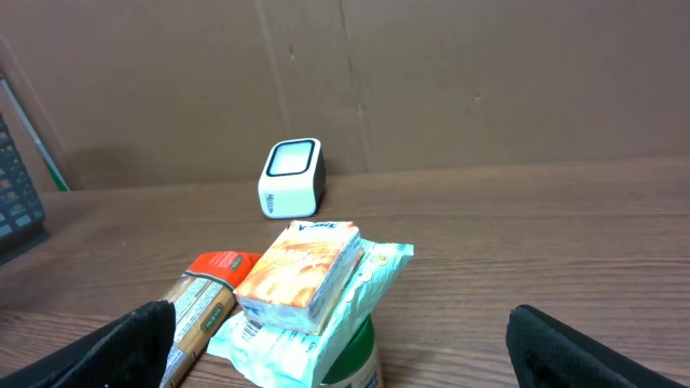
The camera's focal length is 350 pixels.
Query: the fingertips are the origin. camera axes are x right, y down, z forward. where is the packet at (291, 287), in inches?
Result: (-1.1, 0.7, 3.9)
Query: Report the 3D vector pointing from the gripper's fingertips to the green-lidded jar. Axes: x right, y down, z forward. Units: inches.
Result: (0.4, 2.9, 4.7)
